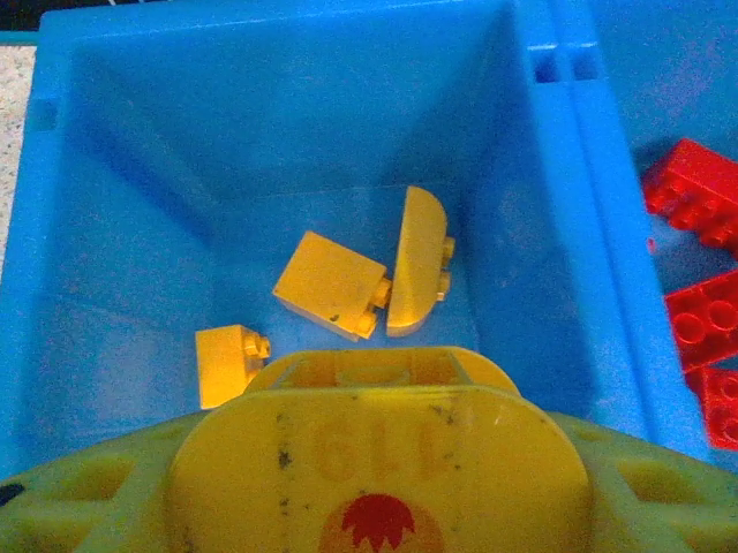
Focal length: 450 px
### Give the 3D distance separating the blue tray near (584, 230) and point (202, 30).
123 mm

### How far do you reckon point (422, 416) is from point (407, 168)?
163 mm

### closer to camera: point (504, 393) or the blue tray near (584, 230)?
point (504, 393)

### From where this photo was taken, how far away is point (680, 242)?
218 mm

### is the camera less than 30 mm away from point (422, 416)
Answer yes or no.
no

